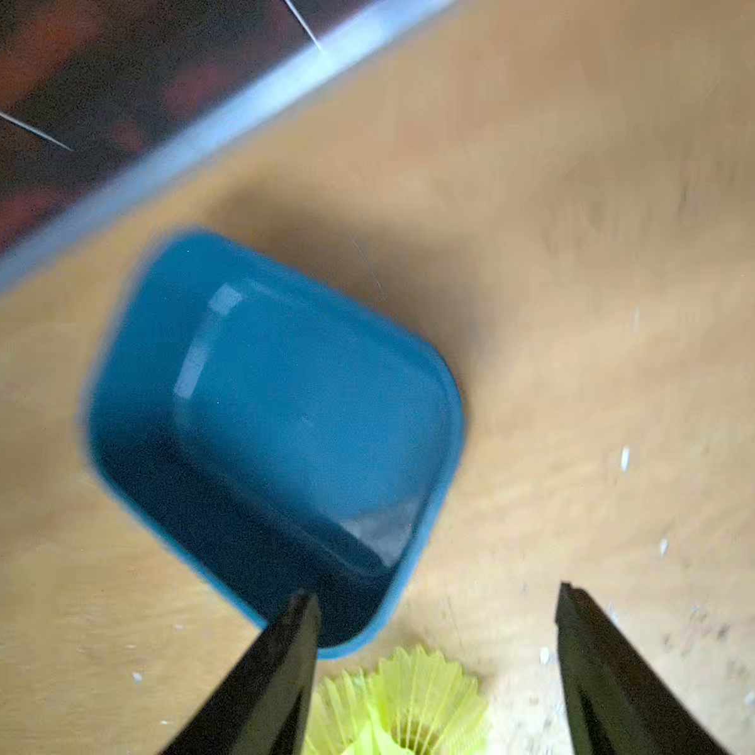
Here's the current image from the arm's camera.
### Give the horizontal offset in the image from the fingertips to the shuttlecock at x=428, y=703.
It comes to 0.003 meters to the right.

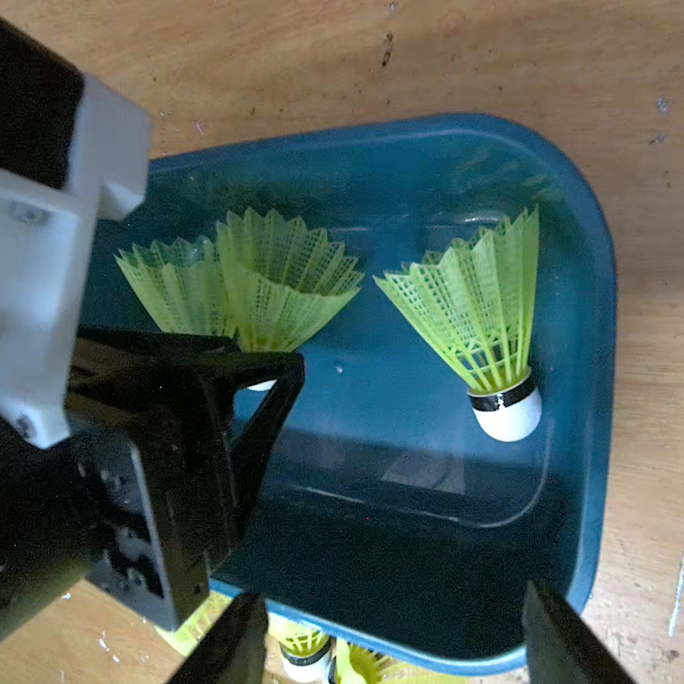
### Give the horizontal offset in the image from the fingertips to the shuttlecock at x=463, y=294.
It comes to 0.027 meters to the right.

